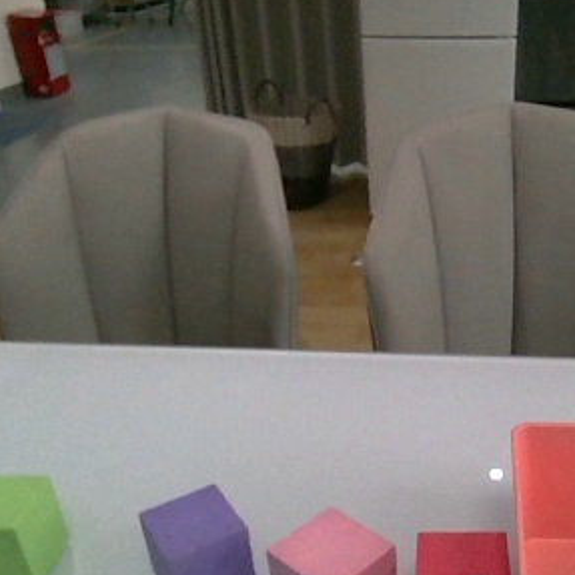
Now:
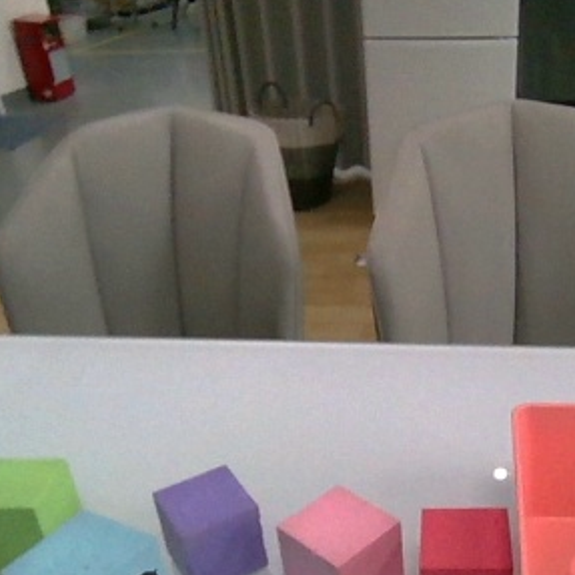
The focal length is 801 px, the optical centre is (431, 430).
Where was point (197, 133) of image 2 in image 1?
[190, 134]
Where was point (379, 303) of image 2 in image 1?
[375, 309]
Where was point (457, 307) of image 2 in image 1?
[454, 313]
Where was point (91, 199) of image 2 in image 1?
[81, 201]
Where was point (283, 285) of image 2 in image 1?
[277, 291]
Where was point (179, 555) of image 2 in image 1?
out of view
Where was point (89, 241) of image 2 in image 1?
[79, 244]
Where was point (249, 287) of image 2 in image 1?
[242, 292]
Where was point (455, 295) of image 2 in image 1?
[453, 302]
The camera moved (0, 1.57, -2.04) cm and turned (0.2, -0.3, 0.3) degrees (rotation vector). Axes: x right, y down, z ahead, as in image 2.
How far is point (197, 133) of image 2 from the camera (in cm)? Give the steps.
Same point in image 1: (190, 134)
Lens distortion: small
Corrected for the turn = (190, 134) rotated by (-0.2, 0.3, -0.3) degrees = (193, 139)
Disparity in y = 139 − 133 = 6 px, too small to triangulate
Depth by eye ≈ 105.9 cm
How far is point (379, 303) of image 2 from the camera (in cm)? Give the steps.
Same point in image 1: (375, 309)
Lens distortion: small
Corrected for the turn = (375, 309) rotated by (-0.2, 0.3, -0.3) degrees = (379, 312)
Disparity in y = 312 − 303 = 9 px, too small to triangulate
Depth by eye ≈ 99.1 cm
